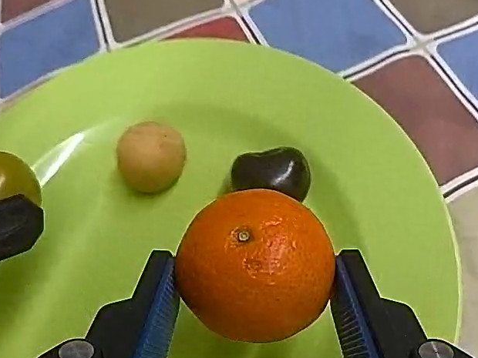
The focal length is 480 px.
Prompt: If a laser pointer's dot moved from the dark fruit near (x=279, y=168) to the tan fruit near (x=151, y=155) on a screen displaying this picture, would it travel left or right? Format: JSON
Response: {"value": "left"}

Prompt: When painting this scene from back to front, would the tan fruit near (x=151, y=155) be painted before the orange near (x=254, y=259)? Format: JSON
Response: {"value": "yes"}

Prompt: To put a marker next to the dark fruit near (x=279, y=168) on the side farthest from the tan fruit near (x=151, y=155), should it go on the left or right of the dark fruit near (x=279, y=168) in the photo? Format: JSON
Response: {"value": "right"}

Prompt: If the image were displayed upside down on a monitor, which of the orange near (x=254, y=259) or the dark fruit near (x=279, y=168) would a viewer see further down the screen? Format: JSON
Response: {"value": "the dark fruit"}

